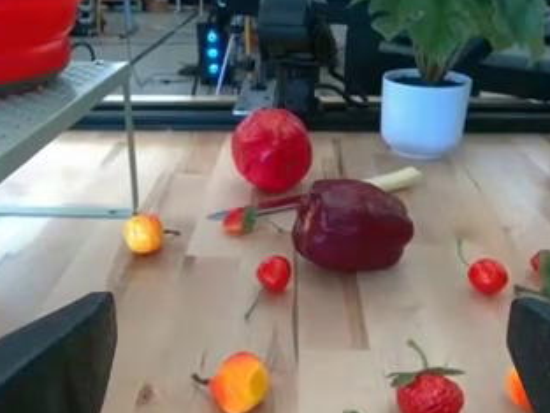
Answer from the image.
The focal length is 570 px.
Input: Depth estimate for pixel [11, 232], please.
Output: 0.484 metres
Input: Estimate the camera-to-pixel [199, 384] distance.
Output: 0.323 metres
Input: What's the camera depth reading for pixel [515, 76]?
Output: 0.856 metres
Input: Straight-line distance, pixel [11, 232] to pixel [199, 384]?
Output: 0.257 metres
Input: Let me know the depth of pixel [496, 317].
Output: 0.384 metres
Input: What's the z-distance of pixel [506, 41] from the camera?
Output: 0.607 metres
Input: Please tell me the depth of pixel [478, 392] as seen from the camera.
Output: 0.317 metres
